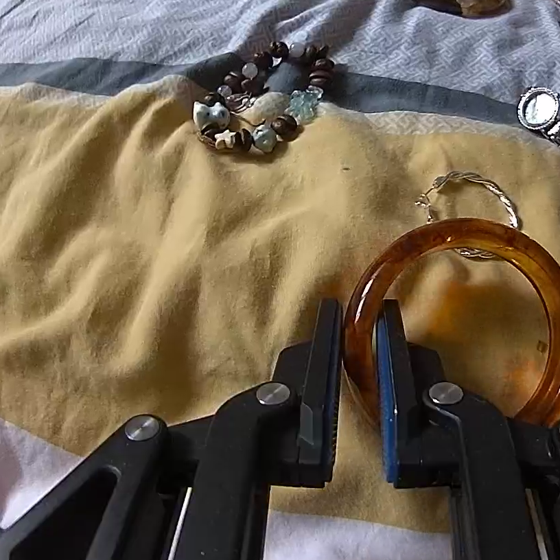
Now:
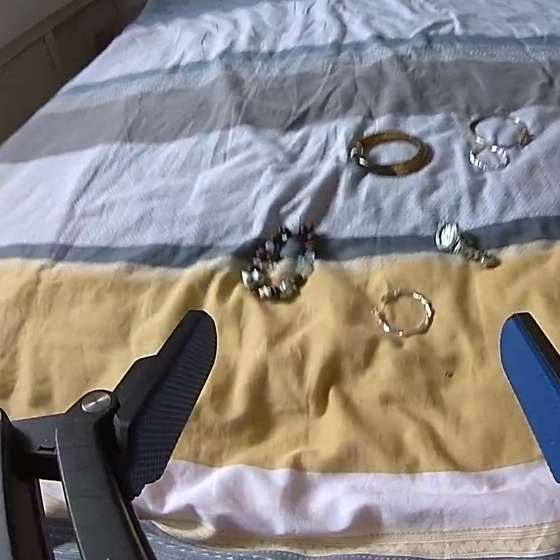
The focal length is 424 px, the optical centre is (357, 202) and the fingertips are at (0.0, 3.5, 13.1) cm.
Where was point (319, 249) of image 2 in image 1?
[331, 87]
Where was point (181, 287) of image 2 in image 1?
[94, 119]
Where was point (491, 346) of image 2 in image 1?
out of view
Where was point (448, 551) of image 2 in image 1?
out of view
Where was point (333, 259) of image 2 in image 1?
[353, 106]
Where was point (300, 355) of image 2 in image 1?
[269, 266]
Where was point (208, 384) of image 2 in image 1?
[91, 294]
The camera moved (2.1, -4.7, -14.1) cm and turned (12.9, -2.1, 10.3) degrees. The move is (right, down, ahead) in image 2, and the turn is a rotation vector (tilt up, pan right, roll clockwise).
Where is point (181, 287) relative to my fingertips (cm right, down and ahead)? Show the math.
Match in image 1: (94, 119)
Lens distortion: too large to triangulate
Estimated depth ≈ 32.6 cm
Right of the camera ≈ -14.6 cm
Down from the camera ≈ 7.0 cm
Offset = (right, down, depth) - fingertips = (-14.6, 7.0, 32.6) - (0.0, 3.5, 13.1) = (-14.6, 3.5, 19.5) cm
Would closing now pinch that exact spot? no
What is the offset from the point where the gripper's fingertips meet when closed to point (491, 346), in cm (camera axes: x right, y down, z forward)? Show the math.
Match in image 1: out of view, so can't triangulate
Estimated depth ≈ 26.6 cm
Right of the camera ≈ 9.0 cm
Down from the camera ≈ 9.7 cm
Offset = (right, down, depth) - fingertips = (9.0, 9.7, 26.6) - (0.0, 3.5, 13.1) = (9.0, 6.2, 13.5) cm
Would closing now pinch that exact spot? no
